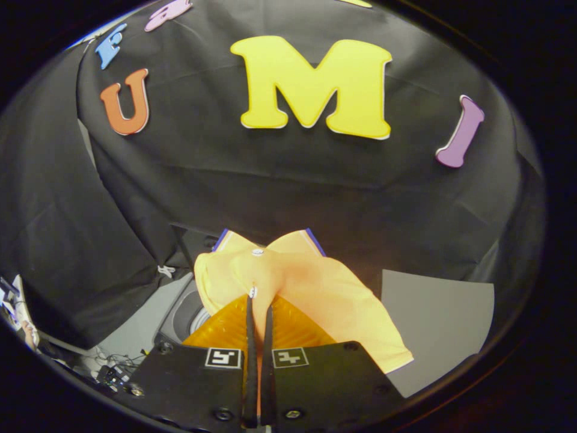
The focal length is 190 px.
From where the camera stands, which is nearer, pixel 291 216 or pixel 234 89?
pixel 234 89

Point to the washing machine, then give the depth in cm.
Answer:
[184,316], 39.1 cm

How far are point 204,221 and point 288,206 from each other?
397 millimetres

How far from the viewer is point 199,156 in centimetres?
54.9

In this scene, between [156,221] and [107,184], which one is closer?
[107,184]

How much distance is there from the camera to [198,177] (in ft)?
2.01

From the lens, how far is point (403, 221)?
1.913 feet

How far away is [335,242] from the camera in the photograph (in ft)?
2.33

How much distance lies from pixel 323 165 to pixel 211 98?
370mm

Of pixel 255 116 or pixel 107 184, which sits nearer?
pixel 255 116

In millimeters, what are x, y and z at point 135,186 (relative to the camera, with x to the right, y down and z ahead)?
(-730, -172, 709)

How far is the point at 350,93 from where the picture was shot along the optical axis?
13.13 inches

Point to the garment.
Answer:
[293, 282]

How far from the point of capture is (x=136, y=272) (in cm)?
94.8

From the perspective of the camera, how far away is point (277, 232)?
72.9 centimetres

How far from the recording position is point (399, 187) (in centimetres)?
50.4

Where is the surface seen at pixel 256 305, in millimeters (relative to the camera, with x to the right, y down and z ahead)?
(-20, 70, 119)

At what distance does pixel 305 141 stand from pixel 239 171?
0.23m

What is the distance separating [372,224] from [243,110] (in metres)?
0.56
